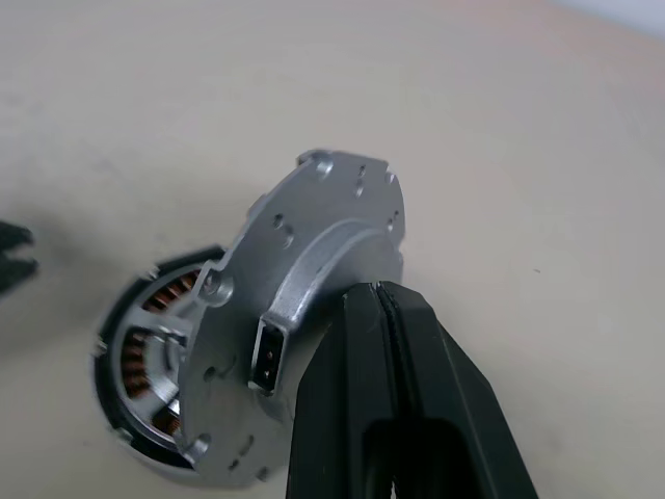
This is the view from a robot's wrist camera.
### From the camera's viewpoint, is point [386, 176] closer in than point [163, 444]? Return a boolean.
True

### How long would a straight line from point [102, 152] to the lid seen at [296, 287] be in inches? No need to be exact.
8 inches

### Guess how far point [398, 349] is from the lens. Measure in inches. No need to be exact.
3 inches

